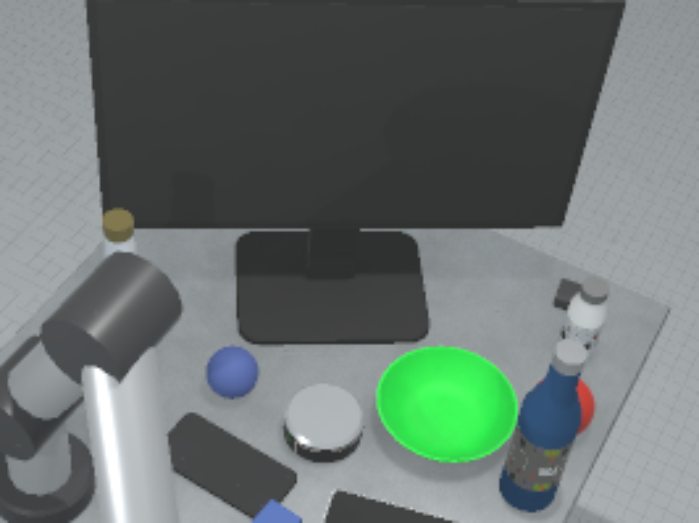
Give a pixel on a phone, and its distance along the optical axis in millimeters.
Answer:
[227,466], 1407 millimeters

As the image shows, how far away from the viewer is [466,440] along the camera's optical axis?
1458 millimetres

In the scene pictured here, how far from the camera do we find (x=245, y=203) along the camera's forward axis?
1.469m

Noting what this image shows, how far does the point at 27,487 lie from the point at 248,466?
0.225 metres

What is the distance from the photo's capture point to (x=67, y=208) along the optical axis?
8.303ft

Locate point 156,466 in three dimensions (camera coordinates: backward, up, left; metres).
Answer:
(-1.079, -0.163, 0.154)

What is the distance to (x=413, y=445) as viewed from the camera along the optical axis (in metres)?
1.438

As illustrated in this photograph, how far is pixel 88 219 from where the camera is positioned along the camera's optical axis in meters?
2.517

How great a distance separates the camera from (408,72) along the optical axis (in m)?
1.349

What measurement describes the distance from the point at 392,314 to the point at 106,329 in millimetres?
559

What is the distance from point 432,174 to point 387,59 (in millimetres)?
171

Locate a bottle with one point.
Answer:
(545, 432)

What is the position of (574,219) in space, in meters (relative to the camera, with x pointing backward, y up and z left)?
(-2.620, 0.081, -0.433)

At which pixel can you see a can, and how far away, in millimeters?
[324, 424], 1419 millimeters

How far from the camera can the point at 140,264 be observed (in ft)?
3.598

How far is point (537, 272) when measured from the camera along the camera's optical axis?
64.42 inches
